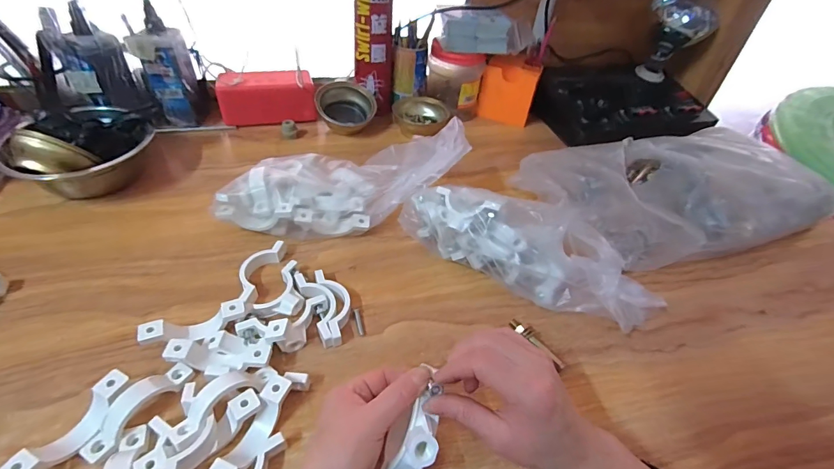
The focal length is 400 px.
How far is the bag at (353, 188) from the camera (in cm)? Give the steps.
Edge pixels: (211, 207), (471, 149)
Actual size ≈ 33.8 cm
Size in the image = √((471 − 211)² + (207 − 149)²) = 266 px
Distance from the camera = focal length × actual size / size in the image = 400 × 33.8 / 266 = 50.8 cm
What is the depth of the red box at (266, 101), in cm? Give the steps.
Edge pixels: (216, 96), (315, 90)
Actual size ≈ 16.7 cm
Size in the image = √((315 − 216)² + (96 − 90)²) = 99 px
Distance from the camera = focal length × actual size / size in the image = 400 × 16.7 / 99 = 67.5 cm
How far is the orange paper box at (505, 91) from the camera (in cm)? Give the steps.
Edge pixels: (517, 55), (497, 122)
Actual size ≈ 13.0 cm
Size in the image = √((517 − 497)² + (122 − 55)²) = 70 px
Distance from the camera = focal length × actual size / size in the image = 400 × 13.0 / 70 = 74.3 cm
